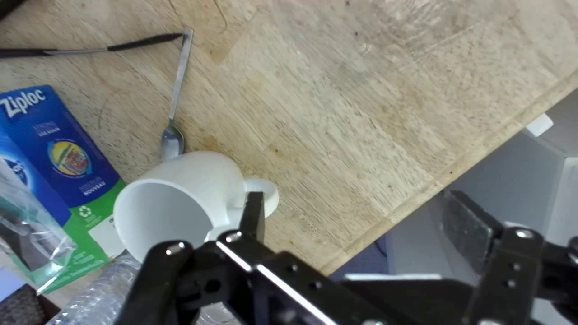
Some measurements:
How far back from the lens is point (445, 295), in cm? 8.9cm
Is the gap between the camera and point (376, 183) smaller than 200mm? no
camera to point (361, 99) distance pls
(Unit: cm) 30.3cm
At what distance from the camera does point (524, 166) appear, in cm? 43.8cm
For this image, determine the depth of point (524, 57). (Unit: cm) 26.4cm
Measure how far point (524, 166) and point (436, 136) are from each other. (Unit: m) 0.224m
